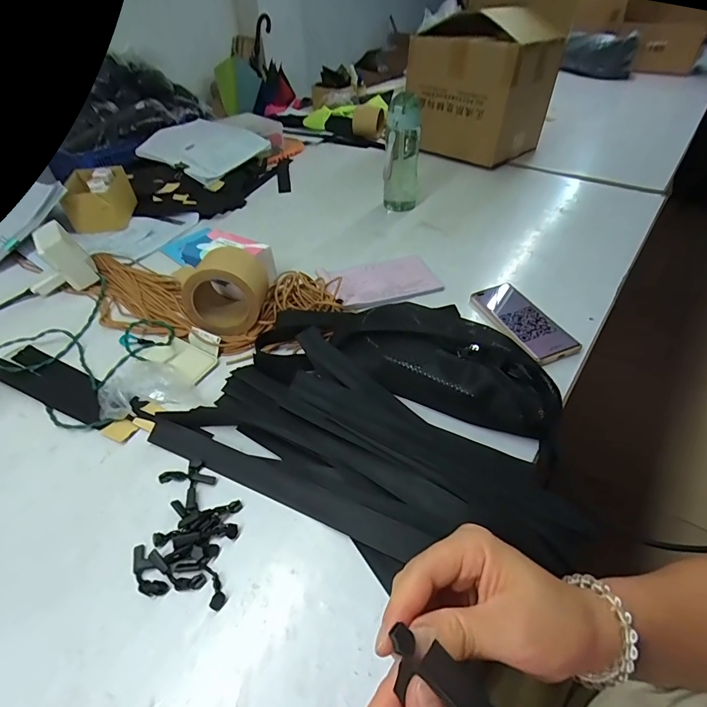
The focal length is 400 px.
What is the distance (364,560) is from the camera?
36.9 centimetres

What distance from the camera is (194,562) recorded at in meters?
0.36

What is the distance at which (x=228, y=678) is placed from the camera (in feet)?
1.02

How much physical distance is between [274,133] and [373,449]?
3.087 ft

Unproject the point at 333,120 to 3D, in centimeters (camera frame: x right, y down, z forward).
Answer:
(-6.1, -71.7, 122.5)

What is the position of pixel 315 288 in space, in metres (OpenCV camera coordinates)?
(-0.059, -0.101, 0.623)

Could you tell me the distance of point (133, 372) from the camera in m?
0.50

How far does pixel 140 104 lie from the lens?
1.68m

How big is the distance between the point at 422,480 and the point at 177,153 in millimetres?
933

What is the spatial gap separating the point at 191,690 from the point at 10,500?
28.2 centimetres

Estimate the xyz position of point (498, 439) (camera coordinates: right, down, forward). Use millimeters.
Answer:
(165, 97, 453)

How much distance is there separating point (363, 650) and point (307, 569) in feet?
0.26

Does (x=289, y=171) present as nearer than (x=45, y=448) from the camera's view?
No

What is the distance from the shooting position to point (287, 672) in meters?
0.31

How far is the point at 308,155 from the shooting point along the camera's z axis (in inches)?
43.17

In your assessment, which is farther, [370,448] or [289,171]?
[289,171]

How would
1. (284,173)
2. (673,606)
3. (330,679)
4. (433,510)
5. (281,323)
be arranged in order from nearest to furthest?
(673,606)
(330,679)
(433,510)
(281,323)
(284,173)

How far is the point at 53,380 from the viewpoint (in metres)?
0.53

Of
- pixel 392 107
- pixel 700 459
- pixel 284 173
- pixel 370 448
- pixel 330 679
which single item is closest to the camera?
pixel 330 679

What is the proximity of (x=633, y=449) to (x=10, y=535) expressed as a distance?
208.7 centimetres

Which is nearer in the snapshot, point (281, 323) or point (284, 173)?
point (281, 323)

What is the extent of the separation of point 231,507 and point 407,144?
2.334 feet

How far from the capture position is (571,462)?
1.83 meters
